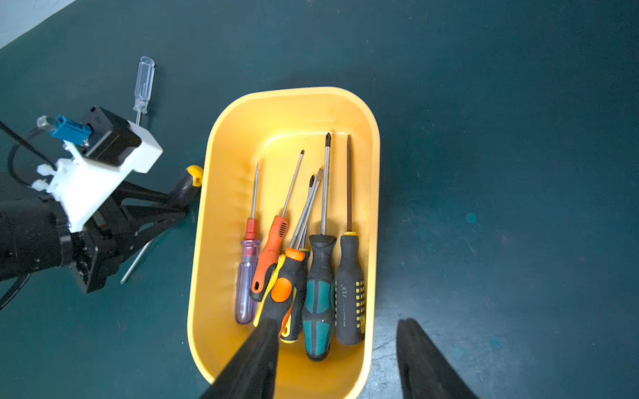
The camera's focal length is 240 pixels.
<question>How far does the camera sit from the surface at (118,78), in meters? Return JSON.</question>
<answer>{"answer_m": 0.395}</answer>
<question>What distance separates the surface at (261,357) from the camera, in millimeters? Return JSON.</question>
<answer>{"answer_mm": 77}</answer>
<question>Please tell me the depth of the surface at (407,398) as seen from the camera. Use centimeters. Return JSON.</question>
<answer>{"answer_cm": 8.2}</answer>
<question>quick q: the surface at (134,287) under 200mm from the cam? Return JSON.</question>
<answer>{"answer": false}</answer>
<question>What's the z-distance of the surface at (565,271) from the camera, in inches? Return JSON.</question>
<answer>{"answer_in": 8.0}</answer>
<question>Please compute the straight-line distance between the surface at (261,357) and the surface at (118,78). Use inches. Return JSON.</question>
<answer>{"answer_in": 19.6}</answer>
